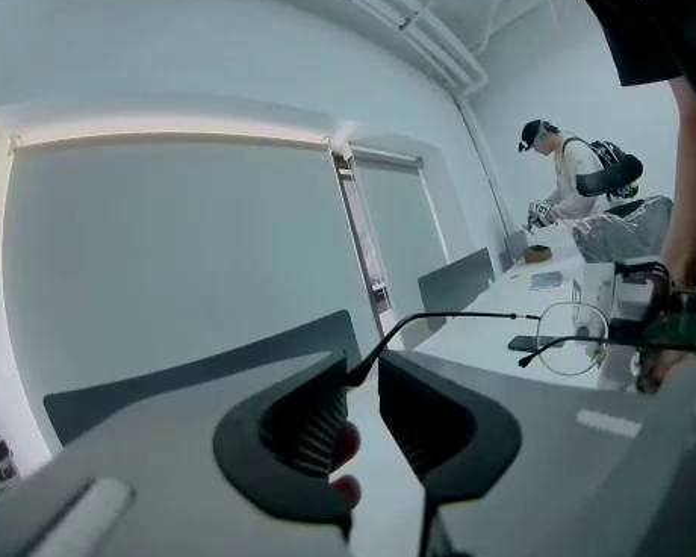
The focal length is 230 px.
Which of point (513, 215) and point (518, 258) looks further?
point (513, 215)

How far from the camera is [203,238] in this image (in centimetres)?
65.8

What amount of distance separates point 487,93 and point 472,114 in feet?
1.064

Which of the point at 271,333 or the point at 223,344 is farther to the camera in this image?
the point at 271,333

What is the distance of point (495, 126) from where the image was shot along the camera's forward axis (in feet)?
6.124

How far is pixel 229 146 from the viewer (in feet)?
2.357

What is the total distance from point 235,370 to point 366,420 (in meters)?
0.330

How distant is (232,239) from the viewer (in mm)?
710

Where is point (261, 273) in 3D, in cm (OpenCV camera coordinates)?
(-29.4, -1.4, 75.5)

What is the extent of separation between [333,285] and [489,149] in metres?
2.413

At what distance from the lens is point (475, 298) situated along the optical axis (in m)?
1.153

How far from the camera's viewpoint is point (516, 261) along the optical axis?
5.705ft

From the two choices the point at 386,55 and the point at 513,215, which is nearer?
the point at 386,55

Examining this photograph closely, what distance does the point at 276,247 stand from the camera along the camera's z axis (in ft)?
2.613

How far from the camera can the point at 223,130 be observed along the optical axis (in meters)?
0.703

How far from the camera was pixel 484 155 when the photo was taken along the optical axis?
6.472 ft

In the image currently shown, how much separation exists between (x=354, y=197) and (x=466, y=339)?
0.860 meters

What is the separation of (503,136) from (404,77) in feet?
4.492

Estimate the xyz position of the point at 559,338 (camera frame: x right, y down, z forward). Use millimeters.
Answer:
(590, 194, 501)

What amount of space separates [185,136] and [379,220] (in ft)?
3.097

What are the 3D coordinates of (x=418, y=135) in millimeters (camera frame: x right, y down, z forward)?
(447, -912, 1240)

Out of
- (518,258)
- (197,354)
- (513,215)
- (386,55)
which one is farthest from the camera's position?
(513,215)

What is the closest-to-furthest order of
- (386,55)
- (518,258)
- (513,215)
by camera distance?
(386,55)
(518,258)
(513,215)
